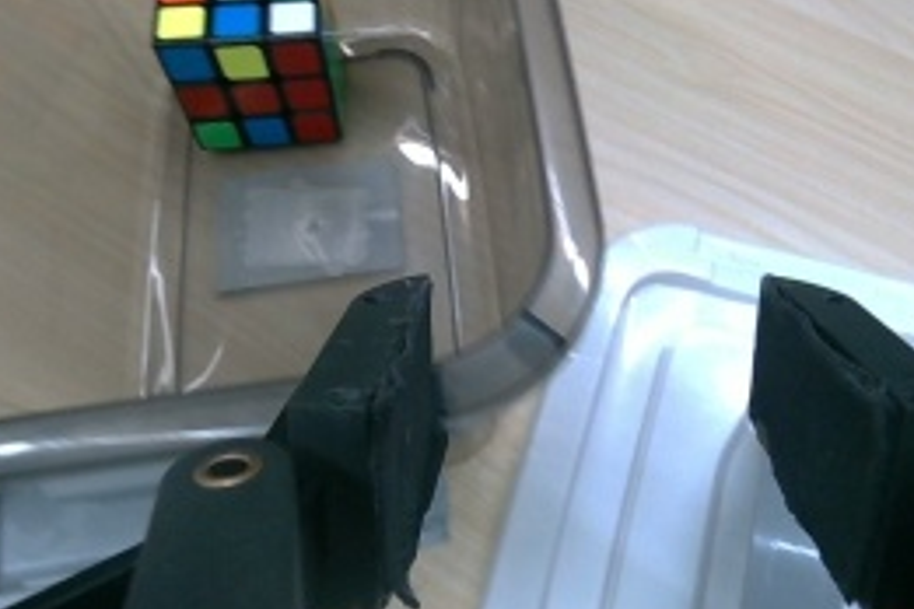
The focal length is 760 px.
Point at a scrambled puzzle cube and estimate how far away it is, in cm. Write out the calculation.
Pixel: (246, 54)
Opposite edges: (155, 47), (323, 35)
Apparent span = √((323 − 155)² + (47 − 35)²) = 168 px
Physical span ≈ 5.5 cm
Distance from the camera = focal length × physical span ÷ apparent span = 760 × 5.5 ÷ 168 = 24.9 cm
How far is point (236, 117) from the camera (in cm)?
28.6
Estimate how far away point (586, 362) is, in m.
0.261
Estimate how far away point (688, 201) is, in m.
0.302
